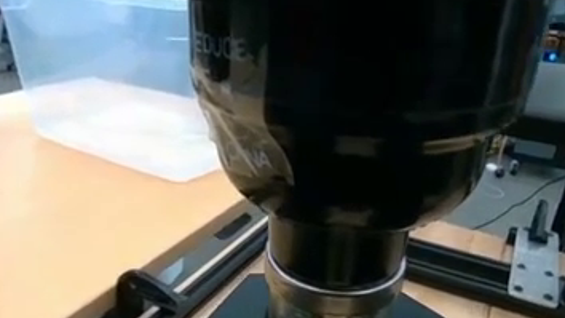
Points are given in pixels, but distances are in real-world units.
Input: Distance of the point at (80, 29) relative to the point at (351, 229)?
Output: That's roughly 54.7 centimetres.
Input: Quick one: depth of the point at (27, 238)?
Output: Roughly 45.7 centimetres.
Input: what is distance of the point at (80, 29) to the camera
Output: Approximately 54.9 centimetres.
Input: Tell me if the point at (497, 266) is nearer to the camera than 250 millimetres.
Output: nope
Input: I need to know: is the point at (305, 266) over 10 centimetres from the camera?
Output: nope
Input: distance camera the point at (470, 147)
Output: Roughly 6.6 centimetres from the viewpoint.
